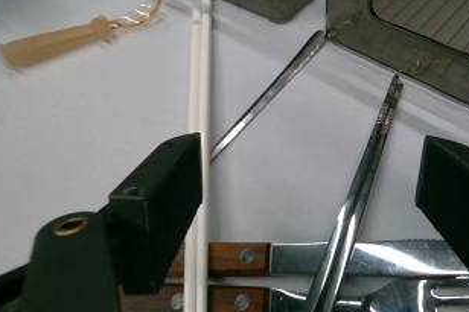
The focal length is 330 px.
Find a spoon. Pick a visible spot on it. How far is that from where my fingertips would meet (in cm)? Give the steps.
Where the fingertips would meet: pixel (302, 148), depth ≈ 11.2 cm
Spoon: pixel (22, 52), depth ≈ 24.6 cm
Ahead = object depth − fingertip depth = 24.6 − 11.2 = 13.4 cm
Right of the fingertips ≈ -20.0 cm
Down from the fingertips ≈ -6.4 cm
Distance = √(ahead² + right² + down²) = √(13.4² + (-20.0)² + (-6.4)²) = 24.9 cm
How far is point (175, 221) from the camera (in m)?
0.08
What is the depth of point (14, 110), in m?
0.23
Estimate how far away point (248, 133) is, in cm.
18.9
